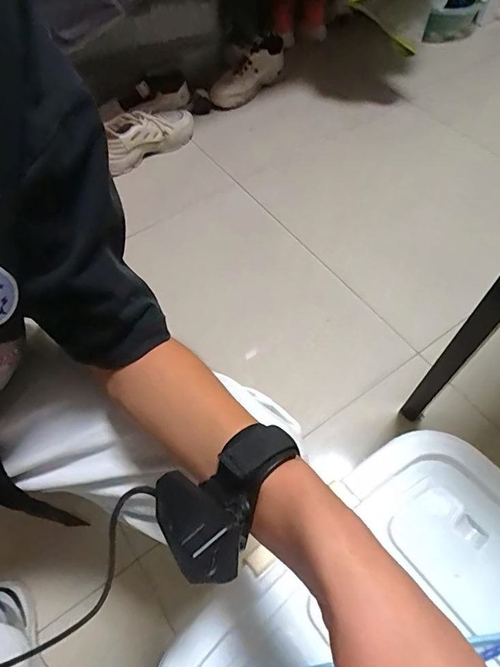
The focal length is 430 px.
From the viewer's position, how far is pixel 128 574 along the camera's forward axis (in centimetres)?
63.8

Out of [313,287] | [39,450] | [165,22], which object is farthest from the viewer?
[165,22]

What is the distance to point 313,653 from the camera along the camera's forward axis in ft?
1.123

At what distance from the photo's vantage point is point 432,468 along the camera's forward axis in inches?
16.45

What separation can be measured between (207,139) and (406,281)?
73.6 centimetres

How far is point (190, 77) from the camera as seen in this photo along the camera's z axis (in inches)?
48.65

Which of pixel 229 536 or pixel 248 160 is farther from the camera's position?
pixel 248 160

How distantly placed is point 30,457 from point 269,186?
2.856 feet

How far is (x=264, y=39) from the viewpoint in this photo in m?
1.321

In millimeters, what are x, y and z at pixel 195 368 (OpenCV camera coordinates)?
(-41, 27, 328)

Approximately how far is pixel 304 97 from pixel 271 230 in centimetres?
51.5

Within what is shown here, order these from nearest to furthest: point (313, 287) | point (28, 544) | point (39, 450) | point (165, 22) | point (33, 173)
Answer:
1. point (33, 173)
2. point (39, 450)
3. point (28, 544)
4. point (313, 287)
5. point (165, 22)

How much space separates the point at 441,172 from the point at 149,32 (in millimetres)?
839

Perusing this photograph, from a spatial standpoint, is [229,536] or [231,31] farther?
[231,31]

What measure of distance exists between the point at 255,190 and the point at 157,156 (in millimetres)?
313

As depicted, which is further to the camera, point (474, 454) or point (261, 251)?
point (261, 251)

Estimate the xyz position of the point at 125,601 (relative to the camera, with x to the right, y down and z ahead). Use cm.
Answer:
(-18.2, 39.2, 63.5)

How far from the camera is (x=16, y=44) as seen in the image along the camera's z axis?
23.2 cm

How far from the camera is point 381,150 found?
1277 mm

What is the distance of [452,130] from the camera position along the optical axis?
1131 millimetres

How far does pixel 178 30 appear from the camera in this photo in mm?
1151

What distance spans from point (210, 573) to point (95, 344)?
0.185 m

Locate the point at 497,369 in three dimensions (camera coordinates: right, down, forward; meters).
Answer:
(0.957, 0.139, 1.679)
